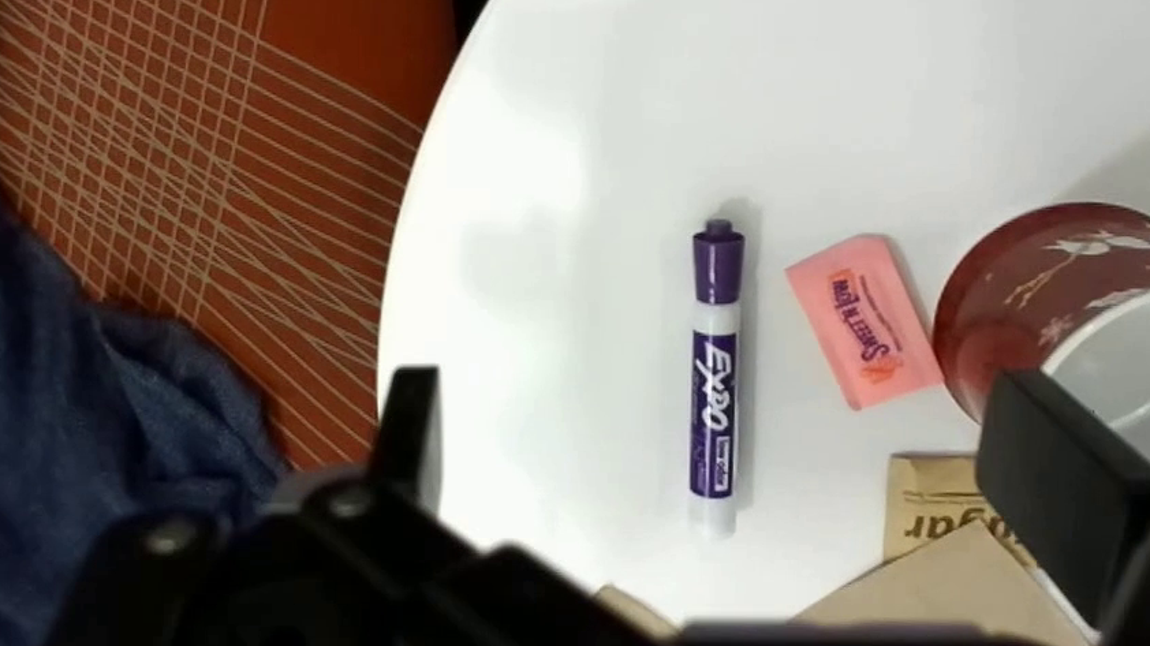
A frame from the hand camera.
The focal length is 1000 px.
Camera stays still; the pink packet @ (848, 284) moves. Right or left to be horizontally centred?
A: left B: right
A
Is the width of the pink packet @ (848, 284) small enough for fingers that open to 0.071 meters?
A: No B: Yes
B
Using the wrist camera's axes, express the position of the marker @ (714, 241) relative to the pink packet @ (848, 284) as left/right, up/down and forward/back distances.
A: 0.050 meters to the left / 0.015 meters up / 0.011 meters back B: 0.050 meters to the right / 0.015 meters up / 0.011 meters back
A
